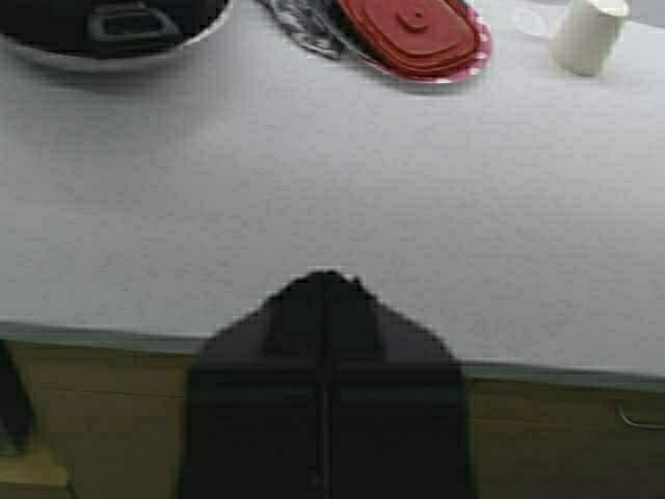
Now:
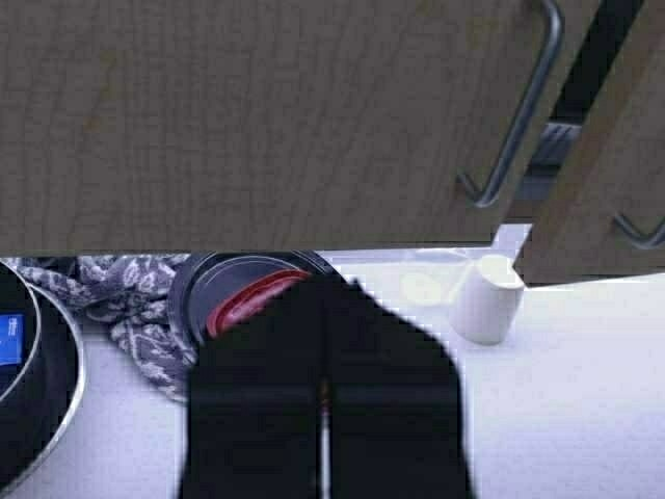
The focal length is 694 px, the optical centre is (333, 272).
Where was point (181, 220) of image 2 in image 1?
out of view
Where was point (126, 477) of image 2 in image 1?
[258, 87]
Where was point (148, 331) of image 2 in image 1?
out of view
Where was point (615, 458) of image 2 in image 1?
out of view
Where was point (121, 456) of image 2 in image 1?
[255, 73]
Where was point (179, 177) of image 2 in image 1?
out of view
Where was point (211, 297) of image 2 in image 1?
out of view
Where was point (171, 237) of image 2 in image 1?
out of view
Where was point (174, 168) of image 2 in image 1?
out of view
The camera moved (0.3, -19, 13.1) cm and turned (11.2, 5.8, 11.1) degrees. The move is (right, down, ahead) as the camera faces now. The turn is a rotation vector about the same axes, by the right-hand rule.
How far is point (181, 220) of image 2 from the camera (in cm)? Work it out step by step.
Same point in image 1: out of view, so can't triangulate
Depth by eye ~ 30.2 cm
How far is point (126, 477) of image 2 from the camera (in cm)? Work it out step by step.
Same point in image 1: (258, 87)
Lens distortion: small
With the camera's turn undone = (258, 87) rotated by (-11.2, -5.8, -11.1) degrees = (168, 248)
Parallax in y = 248 - 477 = -229 px
Pixels from centre = 248 - 272 = -24 px
Depth = (focal length * move down - pixels from centre * move ahead) / parallax = (694 * (-19) - (-24) * 13.1) / (-229) = (-13186 - (-314.4)) / (-229) = -12871.6 / (-229) = 56.2 cm
